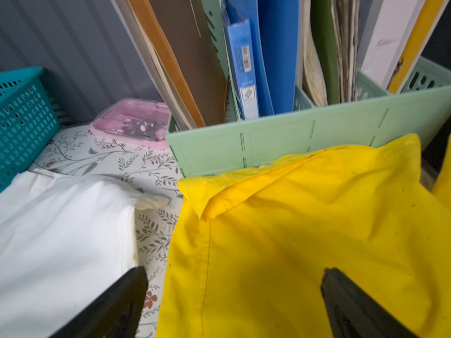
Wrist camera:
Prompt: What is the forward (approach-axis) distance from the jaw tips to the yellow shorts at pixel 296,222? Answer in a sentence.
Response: The along-axis distance from the fingertips to the yellow shorts at pixel 296,222 works out to 0.104 m.

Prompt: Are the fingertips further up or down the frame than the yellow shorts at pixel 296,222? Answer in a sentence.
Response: In the frame, the fingertips appear further down.

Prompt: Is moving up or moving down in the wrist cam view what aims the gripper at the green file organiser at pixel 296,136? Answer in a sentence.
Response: To be aimed dead at the green file organiser at pixel 296,136, I should move in my camera view up.

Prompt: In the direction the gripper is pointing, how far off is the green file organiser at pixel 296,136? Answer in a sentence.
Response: Measured along the approach axis, the fingertips are short of the green file organiser at pixel 296,136 by 0.151 m.

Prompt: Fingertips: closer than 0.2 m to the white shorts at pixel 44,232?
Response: no

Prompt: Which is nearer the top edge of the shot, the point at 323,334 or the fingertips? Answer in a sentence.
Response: The fingertips are closer to the top edge than the point at 323,334.

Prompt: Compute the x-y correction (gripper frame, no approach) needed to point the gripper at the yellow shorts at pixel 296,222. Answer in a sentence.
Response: Aligning the claw with the yellow shorts at pixel 296,222 in the gripper's frame takes 0.065 m to the right and 0.058 m down.

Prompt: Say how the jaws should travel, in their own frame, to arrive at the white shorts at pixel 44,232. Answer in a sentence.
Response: Using the gripper's own axes, the move from the fingertips to the white shorts at pixel 44,232 is 0.252 m to the left, 0.094 m down and 0.125 m forward.

